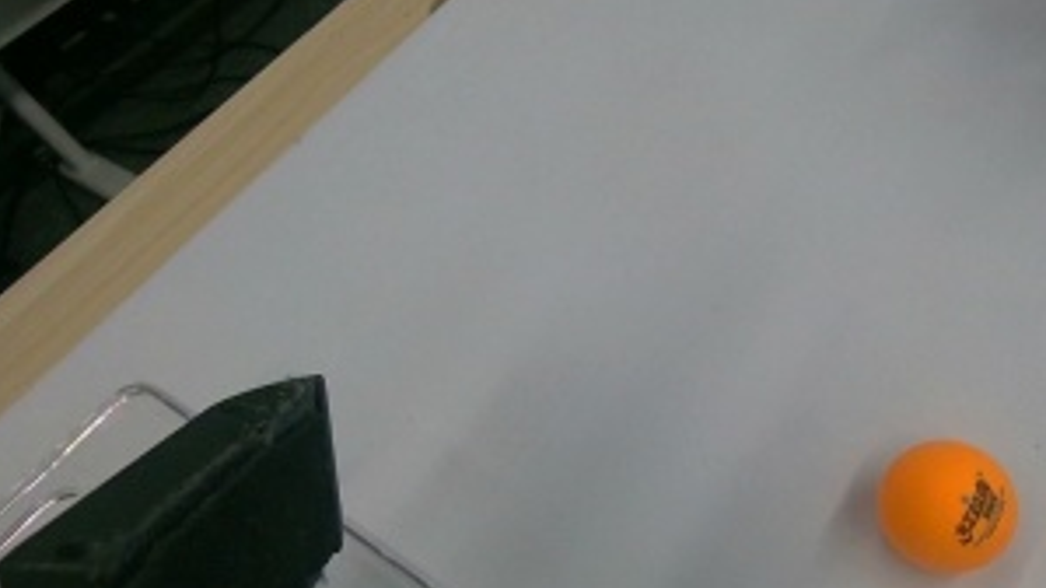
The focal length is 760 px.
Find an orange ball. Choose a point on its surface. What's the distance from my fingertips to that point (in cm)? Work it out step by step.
Where the fingertips would meet: at (705, 404), depth ≈ 11.4 cm
Orange ball: at (946, 495), depth ≈ 21.9 cm
Forward = object depth − fingertip depth = 21.9 − 11.4 = 10.5 cm
Right of the fingertips ≈ 7.9 cm
Down from the fingertips ≈ 3.3 cm
Straight-line distance = √(forward² + right² + down²) = √(10.5² + 7.9² + 3.3²) = 13.5 cm
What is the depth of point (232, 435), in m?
0.07
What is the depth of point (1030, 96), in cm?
34.9
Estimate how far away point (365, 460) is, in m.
0.29
